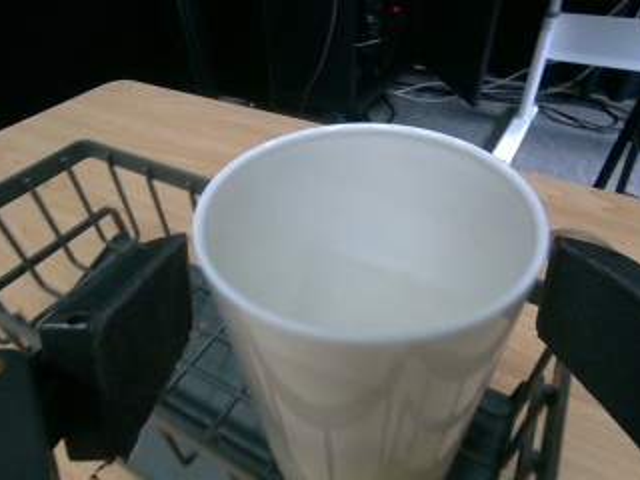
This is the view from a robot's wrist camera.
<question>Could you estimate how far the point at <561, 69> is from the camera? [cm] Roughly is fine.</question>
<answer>Around 180 cm</answer>
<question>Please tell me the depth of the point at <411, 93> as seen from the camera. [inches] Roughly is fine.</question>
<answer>Around 77 in</answer>
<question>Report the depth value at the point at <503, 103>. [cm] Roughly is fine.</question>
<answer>Around 183 cm</answer>
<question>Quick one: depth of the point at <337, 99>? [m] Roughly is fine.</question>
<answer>Around 1.52 m</answer>
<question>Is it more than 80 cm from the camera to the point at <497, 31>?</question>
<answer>Yes</answer>
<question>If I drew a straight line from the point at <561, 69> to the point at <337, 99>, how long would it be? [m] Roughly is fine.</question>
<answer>Around 1.01 m</answer>
